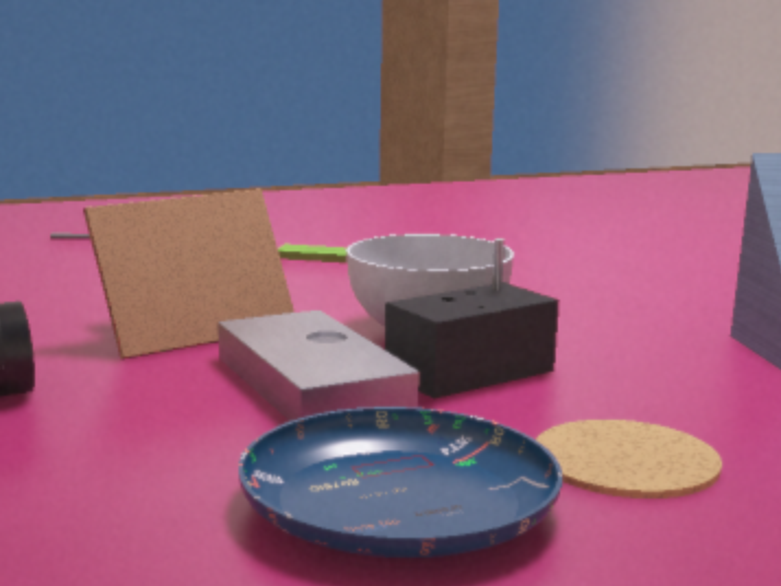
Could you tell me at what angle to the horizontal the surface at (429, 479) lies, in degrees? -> 0
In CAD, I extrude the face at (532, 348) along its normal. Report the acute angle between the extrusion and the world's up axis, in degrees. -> 90
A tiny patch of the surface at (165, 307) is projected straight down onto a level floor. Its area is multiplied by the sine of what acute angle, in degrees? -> 29
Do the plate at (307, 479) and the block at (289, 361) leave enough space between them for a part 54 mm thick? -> No.
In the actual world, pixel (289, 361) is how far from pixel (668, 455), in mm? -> 202
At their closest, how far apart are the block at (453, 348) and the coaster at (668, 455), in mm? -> 73
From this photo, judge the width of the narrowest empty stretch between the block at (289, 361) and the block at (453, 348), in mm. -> 11
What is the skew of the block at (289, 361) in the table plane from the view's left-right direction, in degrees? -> 63
